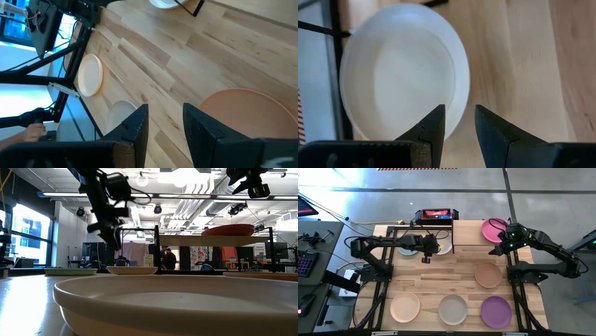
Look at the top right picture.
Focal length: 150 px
Prompt: Is the cream plate seen at 401,70 right of the gripper or left of it?
Response: Left

Prompt: how much further forward from the jaw tips to the cream plate seen at 401,70
A rough figure will do.
Response: 5 inches

